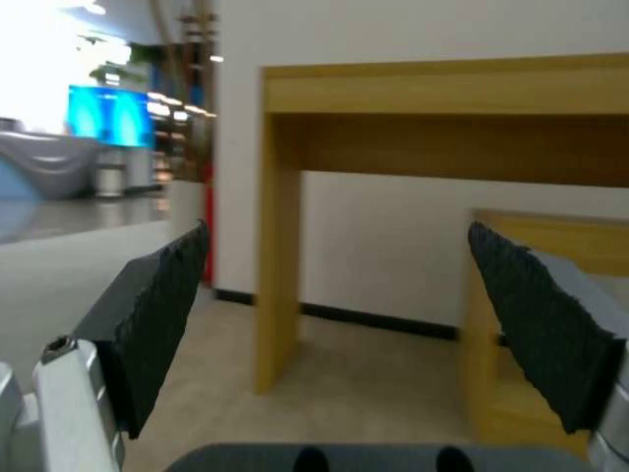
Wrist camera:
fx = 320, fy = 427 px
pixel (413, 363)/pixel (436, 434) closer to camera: pixel (436, 434)
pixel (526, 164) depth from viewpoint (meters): 1.0
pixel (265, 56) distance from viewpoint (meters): 1.5
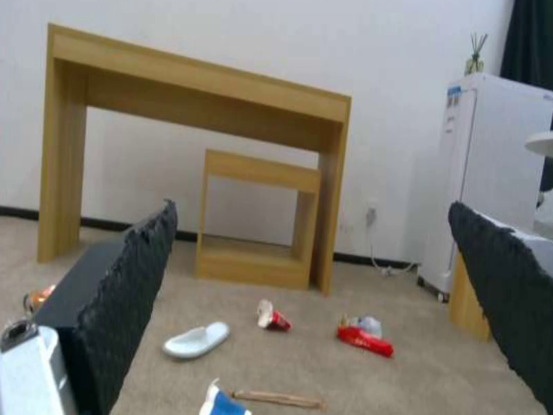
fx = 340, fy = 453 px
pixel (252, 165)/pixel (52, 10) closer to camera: pixel (252, 165)
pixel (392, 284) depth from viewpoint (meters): 2.0
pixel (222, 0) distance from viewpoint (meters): 2.0
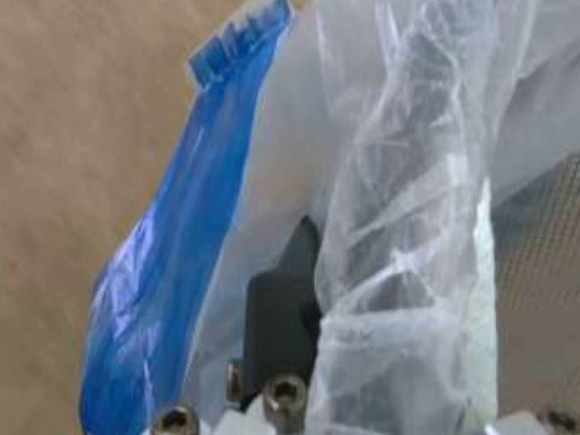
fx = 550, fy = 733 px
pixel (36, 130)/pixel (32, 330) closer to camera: pixel (32, 330)
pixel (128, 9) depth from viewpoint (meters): 0.6
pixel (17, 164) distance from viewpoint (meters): 0.5
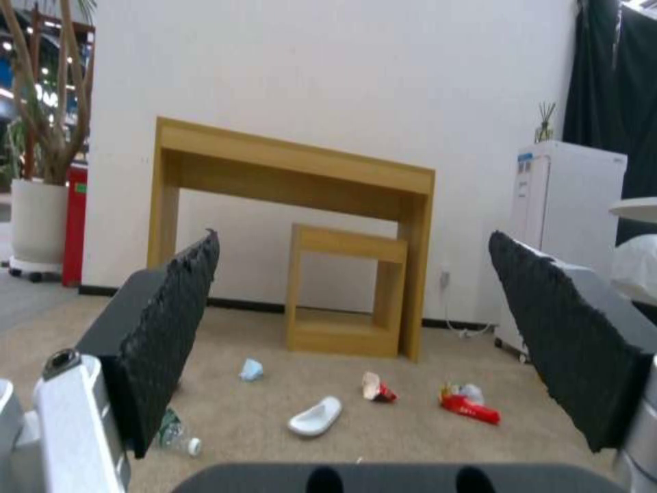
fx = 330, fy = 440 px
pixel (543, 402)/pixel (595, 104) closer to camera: pixel (543, 402)
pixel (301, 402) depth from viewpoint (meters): 1.2
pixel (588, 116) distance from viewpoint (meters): 2.5
